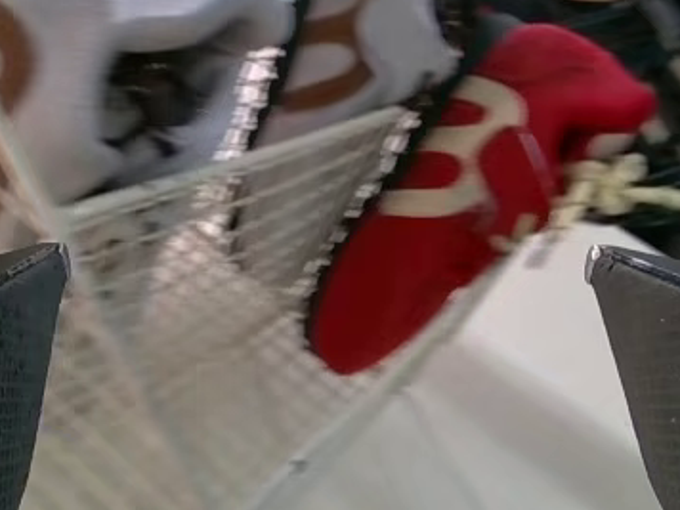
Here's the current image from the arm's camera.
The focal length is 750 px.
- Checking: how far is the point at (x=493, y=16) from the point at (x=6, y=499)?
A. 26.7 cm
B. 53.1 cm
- A. 26.7 cm
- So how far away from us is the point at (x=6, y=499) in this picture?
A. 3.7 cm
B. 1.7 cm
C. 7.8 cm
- C. 7.8 cm
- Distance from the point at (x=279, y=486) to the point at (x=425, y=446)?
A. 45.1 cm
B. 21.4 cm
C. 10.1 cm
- B. 21.4 cm
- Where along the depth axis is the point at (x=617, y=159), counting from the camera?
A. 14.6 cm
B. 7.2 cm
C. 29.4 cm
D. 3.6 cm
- C. 29.4 cm
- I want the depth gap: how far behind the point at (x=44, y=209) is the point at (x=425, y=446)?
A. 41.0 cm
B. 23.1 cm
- B. 23.1 cm
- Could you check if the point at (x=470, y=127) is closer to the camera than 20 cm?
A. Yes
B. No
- B. No
